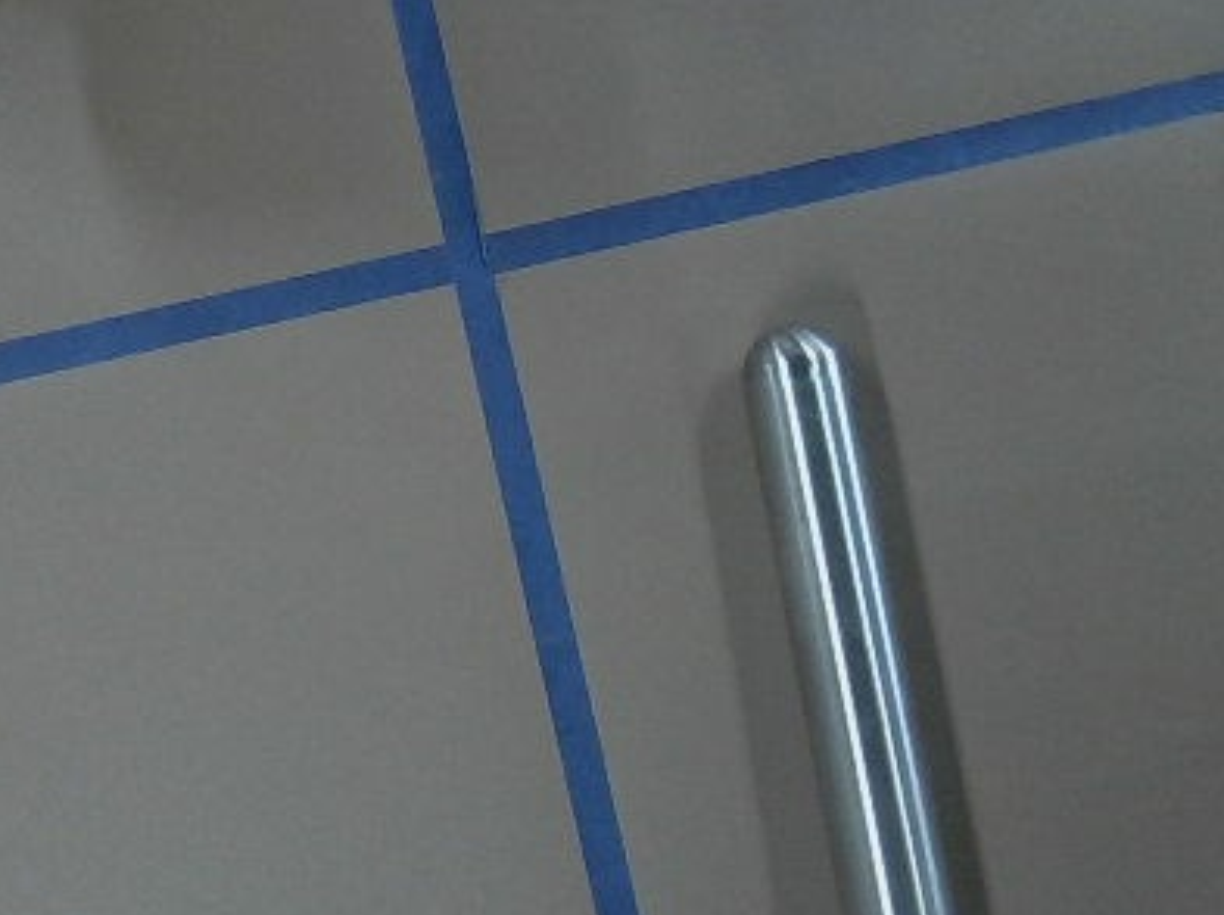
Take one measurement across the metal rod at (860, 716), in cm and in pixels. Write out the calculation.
Actual size ≈ 2.2 cm
Edges: (811, 726), (906, 708)
Apparent size = √((906 - 811)² + (726 - 708)²) = 97 px
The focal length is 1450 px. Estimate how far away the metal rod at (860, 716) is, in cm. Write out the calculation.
Distance = focal length · actual size / apparent size = 1450 · 2.2 / 97 = 32.9 cm
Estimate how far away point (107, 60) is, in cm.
35.0
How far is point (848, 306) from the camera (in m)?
0.349
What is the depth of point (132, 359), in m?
0.348
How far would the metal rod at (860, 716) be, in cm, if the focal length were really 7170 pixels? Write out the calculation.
Distance = focal length · actual size / apparent size = 7170 · 2.2 / 97 = 162.6 cm
